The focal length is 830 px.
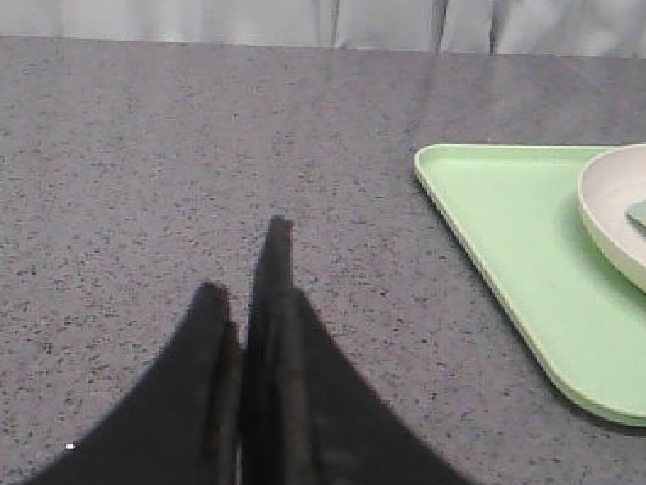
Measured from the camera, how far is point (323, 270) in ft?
1.553

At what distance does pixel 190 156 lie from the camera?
0.573m

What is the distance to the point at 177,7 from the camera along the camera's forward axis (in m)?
0.759

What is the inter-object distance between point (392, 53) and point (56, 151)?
1.267 feet

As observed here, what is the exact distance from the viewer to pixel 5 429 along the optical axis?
1.133 ft

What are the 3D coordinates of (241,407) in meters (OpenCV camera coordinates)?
(-0.011, 0.022, 0.112)

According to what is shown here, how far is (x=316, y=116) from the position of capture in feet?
2.166

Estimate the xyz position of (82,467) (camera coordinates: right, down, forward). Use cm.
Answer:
(-2.1, 1.9, 7.3)

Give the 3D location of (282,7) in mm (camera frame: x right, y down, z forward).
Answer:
(-38, -225, 781)

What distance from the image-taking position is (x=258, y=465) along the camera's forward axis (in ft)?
0.317

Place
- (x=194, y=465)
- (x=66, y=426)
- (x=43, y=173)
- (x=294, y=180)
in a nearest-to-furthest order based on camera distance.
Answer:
(x=194, y=465), (x=66, y=426), (x=43, y=173), (x=294, y=180)

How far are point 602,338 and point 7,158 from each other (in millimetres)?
377

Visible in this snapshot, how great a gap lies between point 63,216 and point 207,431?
429mm

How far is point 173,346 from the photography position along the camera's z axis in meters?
0.102

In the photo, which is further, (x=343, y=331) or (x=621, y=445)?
(x=343, y=331)

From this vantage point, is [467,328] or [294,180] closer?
[467,328]

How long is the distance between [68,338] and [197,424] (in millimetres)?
335

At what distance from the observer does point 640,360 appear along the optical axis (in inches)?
17.39

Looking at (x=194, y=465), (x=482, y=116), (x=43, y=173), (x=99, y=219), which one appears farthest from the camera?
(x=482, y=116)

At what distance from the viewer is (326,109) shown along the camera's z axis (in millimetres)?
676

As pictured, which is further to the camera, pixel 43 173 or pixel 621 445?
pixel 43 173

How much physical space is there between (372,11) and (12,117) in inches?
14.55
